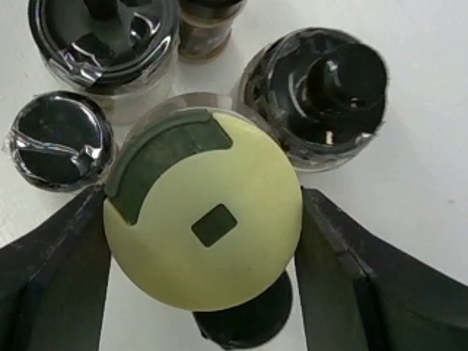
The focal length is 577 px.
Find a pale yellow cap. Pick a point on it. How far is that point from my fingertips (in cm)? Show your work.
Where the fingertips would meet: at (202, 197), depth ≈ 14.9 cm
Pale yellow cap: at (203, 229), depth ≈ 13.1 cm
Ahead = object depth − fingertip depth = 13.1 − 14.9 = -1.8 cm
Right of the fingertips ≈ 0.0 cm
Down from the fingertips ≈ 0.5 cm
Distance = √(ahead² + right² + down²) = √((-1.8)² + 0.0² + 0.5²) = 1.9 cm
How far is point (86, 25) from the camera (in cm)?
22.7
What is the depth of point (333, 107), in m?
0.213
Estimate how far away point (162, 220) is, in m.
0.131
